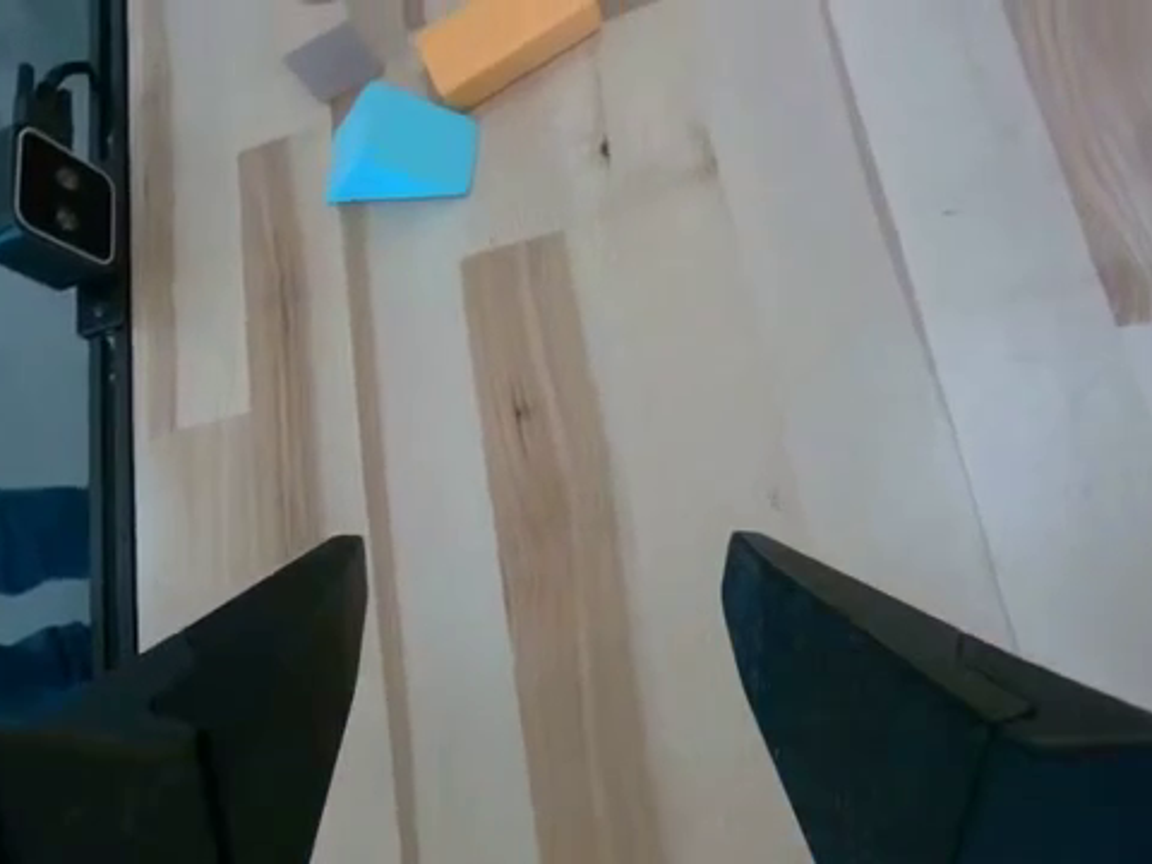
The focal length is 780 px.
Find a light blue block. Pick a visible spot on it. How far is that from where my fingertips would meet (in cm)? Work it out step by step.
Where the fingertips would meet: at (549, 571), depth: about 10.9 cm
Light blue block: at (404, 145), depth: about 26.8 cm
Forward = object depth - fingertip depth = 26.8 - 10.9 = 15.9 cm
Right of the fingertips: about -3.5 cm
Down from the fingertips: about -12.0 cm
Straight-line distance = sqrt(forward^2 + right^2 + down^2) = sqrt(15.9^2 + (-3.5)^2 + (-12.0)^2) = 20.2 cm
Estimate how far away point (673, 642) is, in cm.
22.3
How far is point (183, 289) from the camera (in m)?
0.310
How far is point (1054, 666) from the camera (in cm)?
19.2
